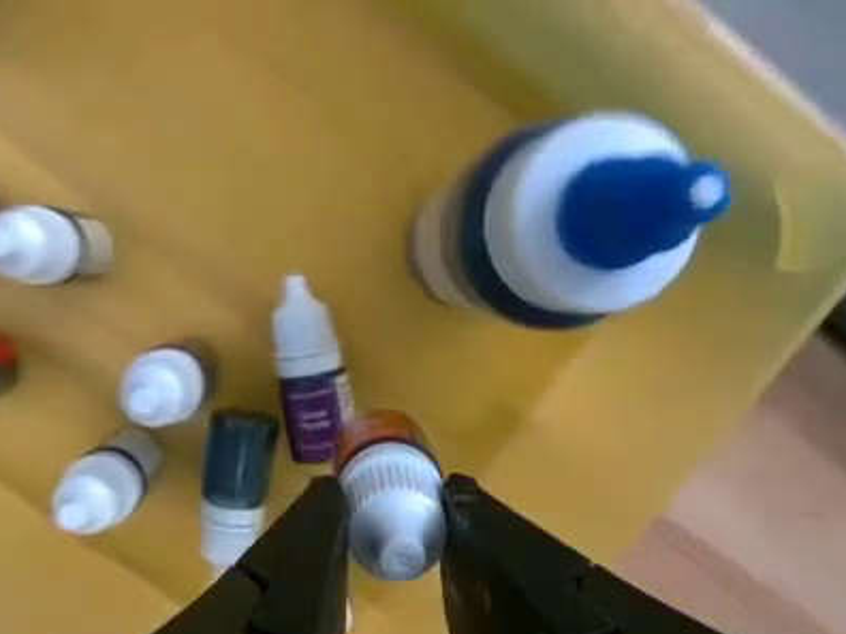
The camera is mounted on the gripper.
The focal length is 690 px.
Which side edge of the image is the food coloring bottles at column 28, row 246 not nearer to than the blue cap at column 577, row 214, right or left?
Right

Listing them left to right as the camera sees them, which should I name first, the blue cap at column 577, row 214 or the whitish cap at column 389, row 524?
The whitish cap

For the blue cap at column 577, row 214 and the food coloring bottles at column 28, row 246 to be equally far from the camera by moving only the blue cap at column 577, row 214, should the blue cap at column 577, row 214 go away from the camera or toward the camera?
Away from the camera

If the food coloring bottles at column 28, row 246 were nudged slightly leftward in the image, would it get farther sideways from the whitish cap at column 389, row 524?
Yes

